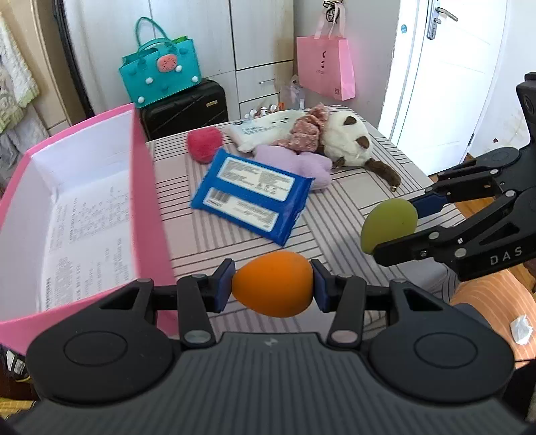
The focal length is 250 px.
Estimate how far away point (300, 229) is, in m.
0.283
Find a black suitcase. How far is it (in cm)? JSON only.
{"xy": [188, 110], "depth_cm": 87.8}
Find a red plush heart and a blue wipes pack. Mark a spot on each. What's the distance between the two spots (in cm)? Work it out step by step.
Red plush heart: at (204, 144), depth ≈ 34.9 cm
Blue wipes pack: at (251, 194), depth ≈ 28.6 cm
Difference in the image plane ≈ 10.7 cm
Depth difference = 34.9 - 28.6 = 6.3 cm
Total distance = sqrt(difference in the image plane^2 + depth difference^2) = sqrt(10.7^2 + 6.3^2) = 12.4 cm
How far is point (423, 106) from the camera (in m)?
0.853
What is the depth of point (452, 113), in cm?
94.7
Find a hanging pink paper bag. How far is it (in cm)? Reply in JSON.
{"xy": [327, 67], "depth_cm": 88.9}
